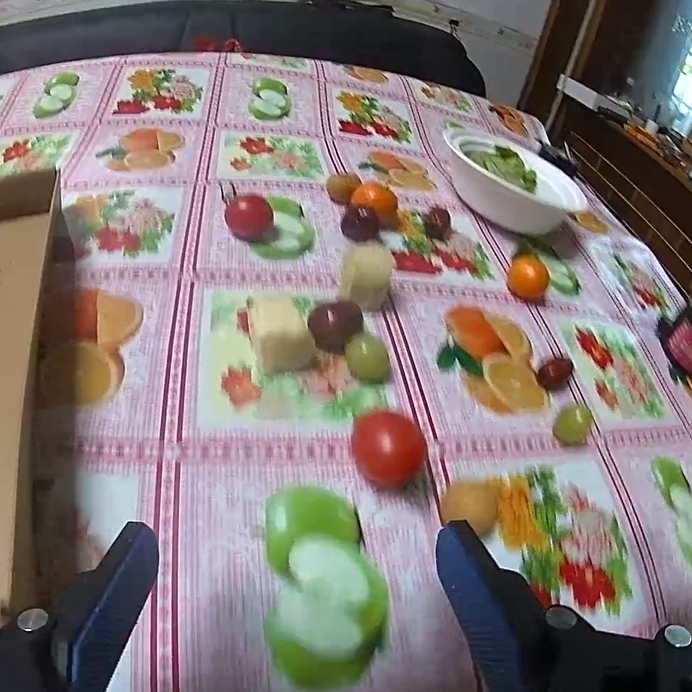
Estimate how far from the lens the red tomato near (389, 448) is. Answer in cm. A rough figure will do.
18 cm.
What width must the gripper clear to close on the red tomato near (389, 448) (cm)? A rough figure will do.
3 cm.
